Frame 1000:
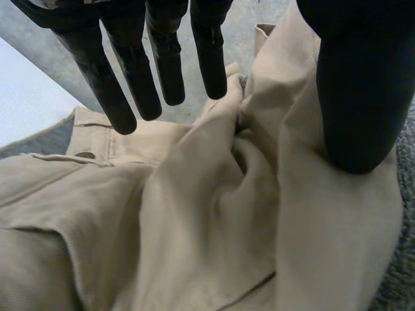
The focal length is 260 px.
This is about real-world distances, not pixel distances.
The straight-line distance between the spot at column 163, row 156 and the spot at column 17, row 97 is 26.7 cm.
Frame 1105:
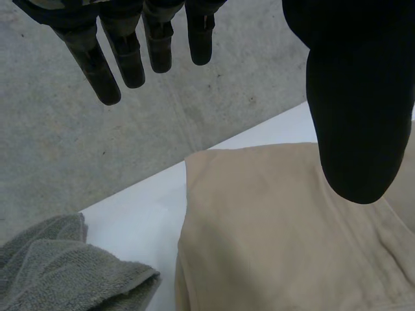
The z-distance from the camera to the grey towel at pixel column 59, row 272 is 25.5 cm.
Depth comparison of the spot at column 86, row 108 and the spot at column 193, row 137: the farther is the spot at column 193, row 137.
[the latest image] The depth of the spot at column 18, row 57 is 49.9 cm.
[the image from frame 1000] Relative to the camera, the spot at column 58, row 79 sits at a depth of 44.9 cm.
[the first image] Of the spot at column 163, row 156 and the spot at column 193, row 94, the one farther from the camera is the spot at column 193, row 94.
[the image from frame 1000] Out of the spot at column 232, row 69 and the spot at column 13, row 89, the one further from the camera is the spot at column 232, row 69.
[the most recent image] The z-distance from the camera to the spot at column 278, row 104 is 76.8 cm.
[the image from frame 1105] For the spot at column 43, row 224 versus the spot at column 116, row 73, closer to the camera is the spot at column 43, row 224.
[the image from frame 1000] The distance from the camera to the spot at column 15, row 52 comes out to 41.0 cm.
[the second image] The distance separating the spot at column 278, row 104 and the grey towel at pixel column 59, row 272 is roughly 68.8 cm.
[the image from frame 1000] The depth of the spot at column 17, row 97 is 37.6 cm.
